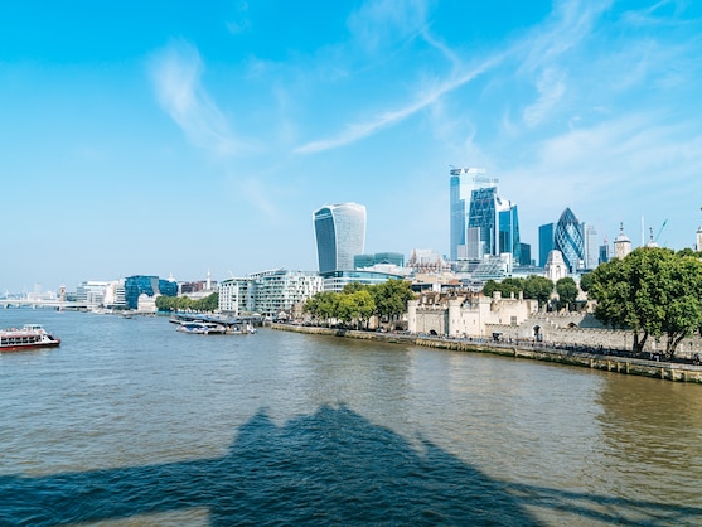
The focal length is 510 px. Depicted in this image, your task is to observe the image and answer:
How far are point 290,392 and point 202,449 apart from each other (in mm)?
15468

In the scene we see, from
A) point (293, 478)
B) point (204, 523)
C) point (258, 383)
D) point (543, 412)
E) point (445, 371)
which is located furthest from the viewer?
point (445, 371)

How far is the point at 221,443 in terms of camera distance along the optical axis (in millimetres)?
26395

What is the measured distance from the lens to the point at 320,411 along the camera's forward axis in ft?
111

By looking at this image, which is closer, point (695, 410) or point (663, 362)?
point (695, 410)

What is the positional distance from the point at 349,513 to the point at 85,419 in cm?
2046

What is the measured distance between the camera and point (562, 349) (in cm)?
6281

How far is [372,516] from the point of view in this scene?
705 inches

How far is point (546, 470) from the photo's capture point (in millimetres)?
22360

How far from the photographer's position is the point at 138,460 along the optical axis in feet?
77.3

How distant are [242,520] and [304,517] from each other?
213 cm

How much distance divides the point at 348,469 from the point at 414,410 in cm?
1215

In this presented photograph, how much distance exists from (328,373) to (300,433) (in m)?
22.1

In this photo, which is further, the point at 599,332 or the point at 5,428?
the point at 599,332

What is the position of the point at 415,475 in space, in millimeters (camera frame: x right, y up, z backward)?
(2763, -9137, -21899)

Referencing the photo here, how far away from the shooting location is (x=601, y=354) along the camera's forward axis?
186ft

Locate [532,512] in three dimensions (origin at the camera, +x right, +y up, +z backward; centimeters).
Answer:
(644, -884, -1808)

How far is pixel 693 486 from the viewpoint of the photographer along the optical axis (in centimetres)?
2078

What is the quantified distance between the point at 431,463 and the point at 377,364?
112 feet

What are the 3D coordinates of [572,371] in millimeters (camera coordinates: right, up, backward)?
(23229, -11309, -53341)

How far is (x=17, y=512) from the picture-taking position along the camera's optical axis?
1835cm

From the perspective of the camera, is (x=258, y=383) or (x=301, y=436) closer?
(x=301, y=436)

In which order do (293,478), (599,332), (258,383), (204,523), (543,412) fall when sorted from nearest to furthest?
(204,523), (293,478), (543,412), (258,383), (599,332)
